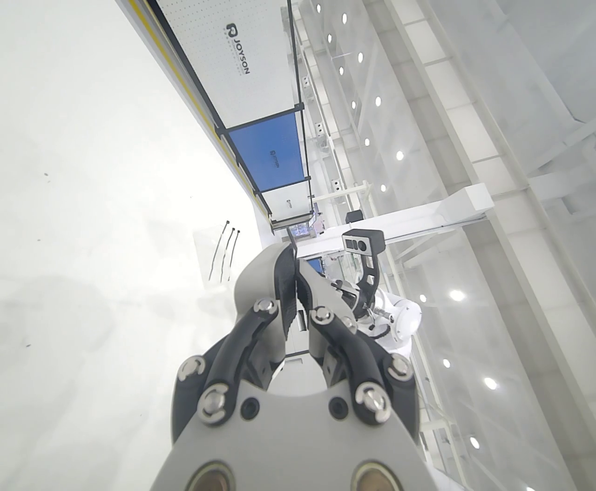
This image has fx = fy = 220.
The distance from the camera to the spot at column 79, row 147 is 17 cm.
Measured from the camera, the spot at column 431, row 280 sits behind the spot at column 78, row 436 by 357 cm.
The distance from the camera to the spot at column 500, row 436 is 266 cm.
From the lens, the spot at column 506, row 224 is about 219 cm away.
From the look of it, the spot at column 253, row 41 is 151 cm from the camera.
